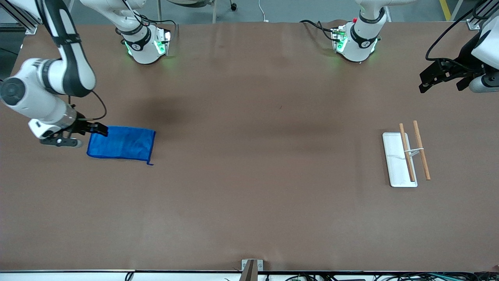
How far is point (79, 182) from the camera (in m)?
1.096
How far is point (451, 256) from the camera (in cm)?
95.9
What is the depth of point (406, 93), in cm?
121.6
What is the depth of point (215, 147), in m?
1.142
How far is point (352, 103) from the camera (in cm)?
120.6
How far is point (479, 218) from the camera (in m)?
1.007
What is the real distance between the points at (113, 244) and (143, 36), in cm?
90.3
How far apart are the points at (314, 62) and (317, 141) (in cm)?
42.8
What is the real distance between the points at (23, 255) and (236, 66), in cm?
118.9
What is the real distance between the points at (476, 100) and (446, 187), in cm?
48.4
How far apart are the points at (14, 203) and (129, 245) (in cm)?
53.7
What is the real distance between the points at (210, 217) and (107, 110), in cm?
71.6
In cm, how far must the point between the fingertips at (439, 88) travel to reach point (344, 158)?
52.7
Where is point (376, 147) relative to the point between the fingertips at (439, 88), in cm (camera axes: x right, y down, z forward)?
9.2, 16.1, 49.9
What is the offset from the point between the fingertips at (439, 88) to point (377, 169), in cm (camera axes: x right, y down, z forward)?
8.1, 25.1, 46.4
